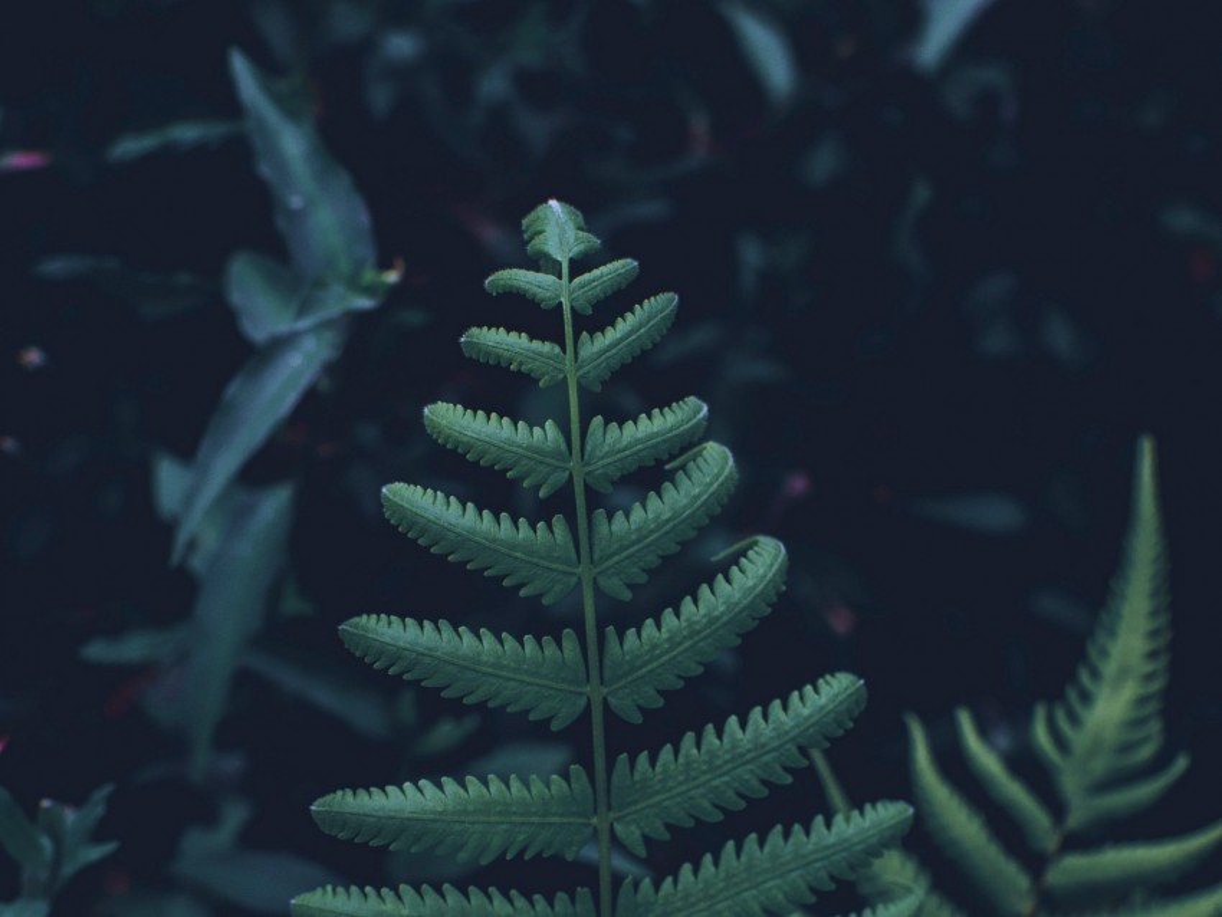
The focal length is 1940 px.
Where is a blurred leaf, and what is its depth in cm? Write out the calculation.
Position in the image: (230, 607)
Endpoints: (193, 773), (273, 486)
Apparent size = √((273 − 193)² + (773 − 486)²) = 298 px
Real size ≈ 8.3 cm
Distance = focal length × real size / apparent size = 1940 × 8.3 / 298 = 54.0 cm
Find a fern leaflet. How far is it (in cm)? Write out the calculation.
Position in the image: (1116, 674)
Endpoints: (1078, 827), (1150, 441)
Apparent size = √((1150 − 1078)² + (827 − 441)²) = 393 px
Real size ≈ 9.8 cm
Distance = focal length × real size / apparent size = 1940 × 9.8 / 393 = 48.4 cm
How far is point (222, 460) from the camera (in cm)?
52.2
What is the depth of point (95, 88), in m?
0.618
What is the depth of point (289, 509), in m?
0.552
